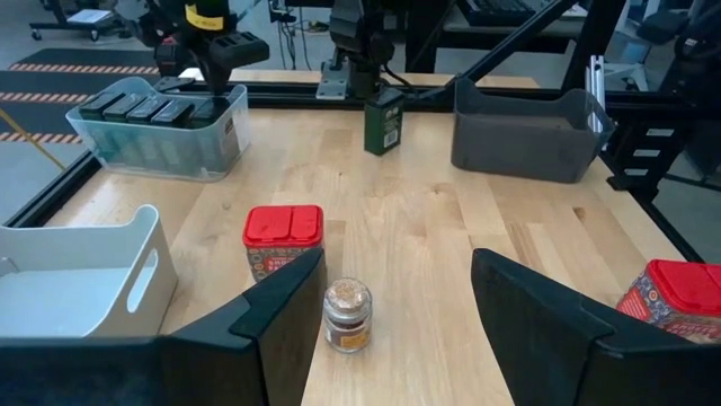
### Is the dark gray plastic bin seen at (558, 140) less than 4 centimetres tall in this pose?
nope

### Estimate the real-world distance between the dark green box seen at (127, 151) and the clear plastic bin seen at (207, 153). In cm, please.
11 centimetres

